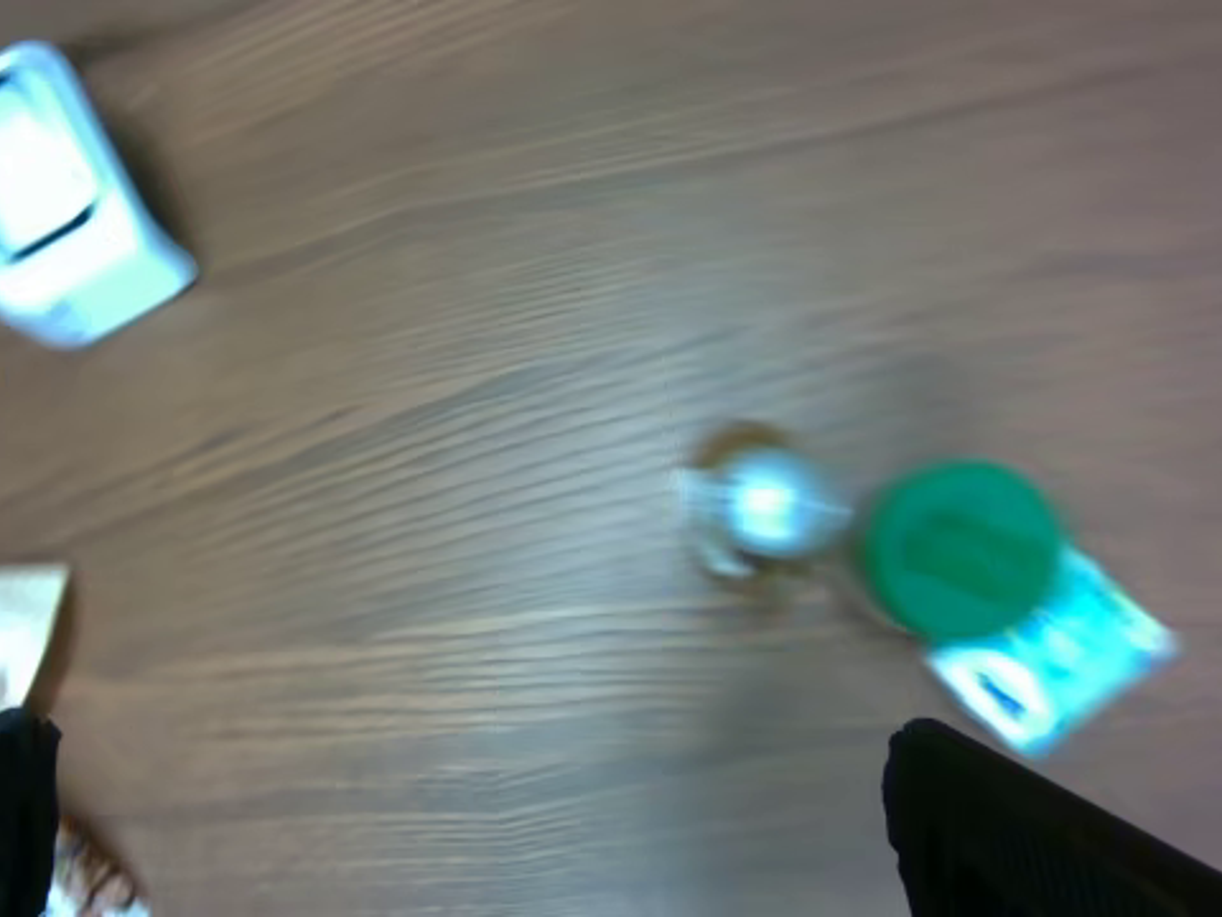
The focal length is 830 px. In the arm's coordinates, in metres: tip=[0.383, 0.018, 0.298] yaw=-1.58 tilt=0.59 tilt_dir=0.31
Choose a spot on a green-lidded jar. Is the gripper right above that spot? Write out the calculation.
Green-lidded jar: pixel (961, 546)
Where the gripper would land: (628, 610)
Gap right in the picture ≈ 0.120 m
Gap up in the picture ≈ 0.027 m
Picture right, in the arm's axes = (cos(yaw), sin(yaw)) = (cos(-1.58), sin(-1.58)) = (-0.009, -1.000)
Picture up, in the arm's axes = (-sin(yaw), cos(yaw)) = (1.000, -0.009)
Move = gap right × picture right + gap up × picture up = 0.120 × (-0.009, -1.000) + 0.027 × (1.000, -0.009) = (0.026, -0.120) m
New position = tip + move = (0.383, 0.018) + (0.026, -0.120) = (0.409, -0.102) m
Distance to move = √(0.026² + (-0.120)²) = 0.123 m
Lined up (within 0.02 m)? 0.123 ≥ 0.02, so no
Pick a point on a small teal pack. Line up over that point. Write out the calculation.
Small teal pack: pixel (1034, 676)
Where the gripper would land: (628, 610)
Gap right in the picture ≈ 0.160 m
Gap up in the picture ≈ -0.023 m
Picture right, in the arm's axes = (cos(yaw), sin(yaw)) = (cos(-1.58), sin(-1.58)) = (-0.009, -1.000)
Picture up, in the arm's axes = (-sin(yaw), cos(yaw)) = (1.000, -0.009)
Move = gap right × picture right + gap up × picture up = 0.160 × (-0.009, -1.000) + (-0.023) × (1.000, -0.009) = (-0.024, -0.160) m
New position = tip + move = (0.383, 0.018) + (-0.024, -0.160) = (0.359, -0.142) m
Distance to move = √((-0.024)² + (-0.160)²) = 0.162 m
Lined up already (within 0.02 m)? 0.162 ≥ 0.02, so no
